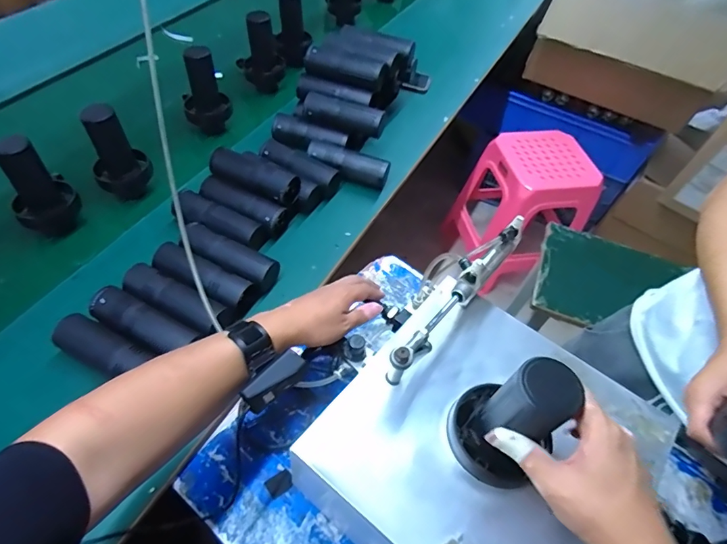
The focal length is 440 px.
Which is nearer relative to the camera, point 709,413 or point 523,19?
point 709,413

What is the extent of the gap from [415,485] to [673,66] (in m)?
1.562

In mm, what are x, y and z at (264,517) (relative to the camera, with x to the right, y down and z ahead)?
(-123, 303, 523)

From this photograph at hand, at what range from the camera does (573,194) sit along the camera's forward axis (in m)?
1.477

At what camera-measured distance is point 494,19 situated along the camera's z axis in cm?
150.8

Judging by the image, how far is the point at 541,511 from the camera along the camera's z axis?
41.3 cm

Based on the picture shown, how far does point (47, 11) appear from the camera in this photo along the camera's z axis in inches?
47.09

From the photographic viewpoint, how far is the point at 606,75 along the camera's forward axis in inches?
62.00

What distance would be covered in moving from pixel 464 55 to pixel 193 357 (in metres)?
1.261

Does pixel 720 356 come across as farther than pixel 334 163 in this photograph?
No

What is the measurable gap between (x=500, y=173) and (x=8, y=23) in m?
1.505

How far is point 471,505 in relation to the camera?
1.358 feet

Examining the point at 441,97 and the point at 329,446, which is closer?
the point at 329,446

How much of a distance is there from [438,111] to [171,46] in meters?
0.732

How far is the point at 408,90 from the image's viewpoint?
1.157m

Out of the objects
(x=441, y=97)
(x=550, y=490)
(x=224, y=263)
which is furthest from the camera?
(x=441, y=97)

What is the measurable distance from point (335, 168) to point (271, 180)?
172 millimetres

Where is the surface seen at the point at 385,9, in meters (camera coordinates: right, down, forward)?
(0.071, -0.920, 1.598)

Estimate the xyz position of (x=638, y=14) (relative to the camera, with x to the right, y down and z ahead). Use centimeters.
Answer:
(80.2, -75.3, 138.2)

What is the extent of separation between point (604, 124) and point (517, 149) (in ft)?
1.236

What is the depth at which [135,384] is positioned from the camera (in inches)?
14.71

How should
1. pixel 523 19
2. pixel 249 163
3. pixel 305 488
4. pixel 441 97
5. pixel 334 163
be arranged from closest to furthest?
pixel 305 488
pixel 249 163
pixel 334 163
pixel 441 97
pixel 523 19

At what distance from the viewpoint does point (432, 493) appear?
41.8cm
